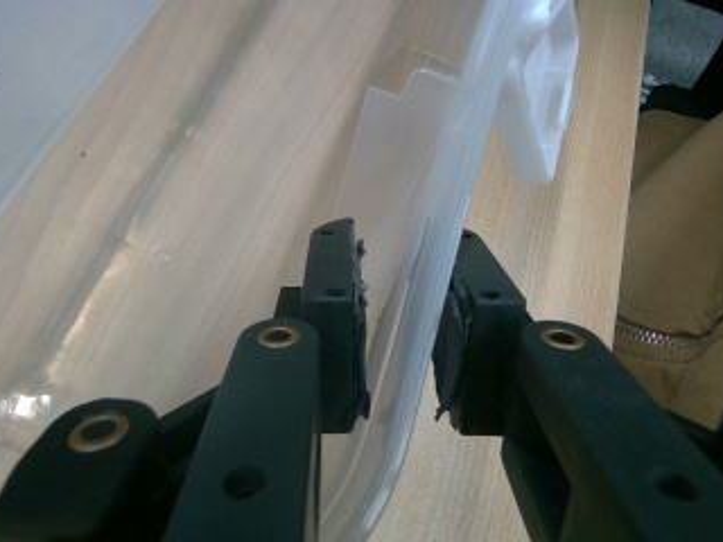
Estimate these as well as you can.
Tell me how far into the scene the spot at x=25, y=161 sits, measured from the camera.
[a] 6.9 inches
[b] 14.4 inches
a
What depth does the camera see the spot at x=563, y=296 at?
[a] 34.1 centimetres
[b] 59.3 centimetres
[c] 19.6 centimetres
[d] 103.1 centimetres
c
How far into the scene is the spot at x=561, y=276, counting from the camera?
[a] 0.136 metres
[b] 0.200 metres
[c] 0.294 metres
b
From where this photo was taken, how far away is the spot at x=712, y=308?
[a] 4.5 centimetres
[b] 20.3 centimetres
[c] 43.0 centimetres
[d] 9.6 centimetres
b
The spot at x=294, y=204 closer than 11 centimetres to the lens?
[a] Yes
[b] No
b
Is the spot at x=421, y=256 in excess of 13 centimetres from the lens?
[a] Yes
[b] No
b
